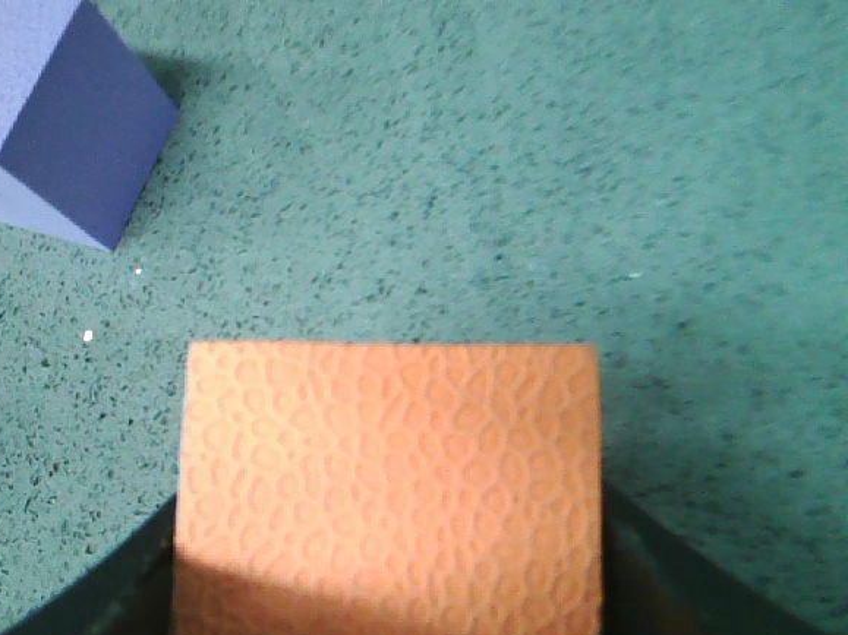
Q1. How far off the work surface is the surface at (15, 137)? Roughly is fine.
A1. Around 6 cm

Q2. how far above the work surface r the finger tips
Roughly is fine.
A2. Around 8 cm

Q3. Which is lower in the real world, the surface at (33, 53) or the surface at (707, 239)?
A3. The surface at (707, 239)

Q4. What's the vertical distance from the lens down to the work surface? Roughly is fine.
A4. Around 20 cm

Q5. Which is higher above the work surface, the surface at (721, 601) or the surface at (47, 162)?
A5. The surface at (721, 601)

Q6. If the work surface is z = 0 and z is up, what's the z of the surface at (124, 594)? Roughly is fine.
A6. Around 13 cm

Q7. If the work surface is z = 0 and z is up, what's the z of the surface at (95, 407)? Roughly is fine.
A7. Around 0 cm

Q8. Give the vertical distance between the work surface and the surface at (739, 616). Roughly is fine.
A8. Around 12 cm

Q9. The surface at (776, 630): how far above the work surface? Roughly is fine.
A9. Around 12 cm

